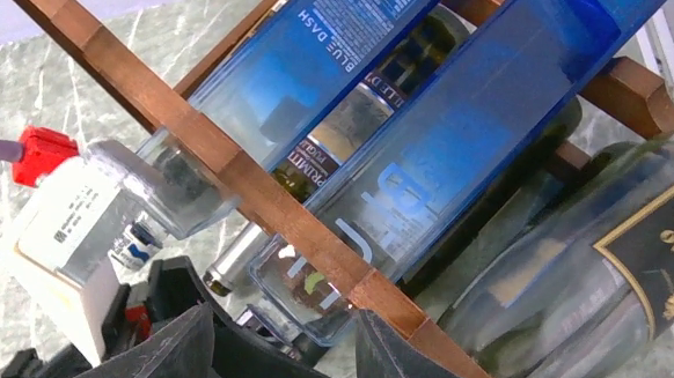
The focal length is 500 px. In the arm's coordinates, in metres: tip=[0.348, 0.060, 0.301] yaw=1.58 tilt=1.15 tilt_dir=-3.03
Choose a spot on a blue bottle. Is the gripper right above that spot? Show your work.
Blue bottle: pixel (293, 71)
Going straight down, the gripper lands at: (370, 365)
Gap right in the picture ≈ -0.020 m
Gap up in the picture ≈ 0.151 m
Picture right, in the arm's axes = (cos(yaw), sin(yaw)) = (cos(1.58), sin(1.58)) = (-0.009, 1.000)
Picture up, in the arm's axes = (-sin(yaw), cos(yaw)) = (-1.000, -0.009)
Move = gap right · picture right + gap up · picture up = -0.020 · (-0.009, 1.000) + 0.151 · (-1.000, -0.009) = (-0.151, -0.021) m
Goal = tip + move = (0.348, 0.060) + (-0.151, -0.021) = (0.197, 0.039) m
Length of the move = √((-0.151)² + (-0.021)²) = 0.152 m
Lined up (within 0.02 m)? 0.152 ≥ 0.02, so no
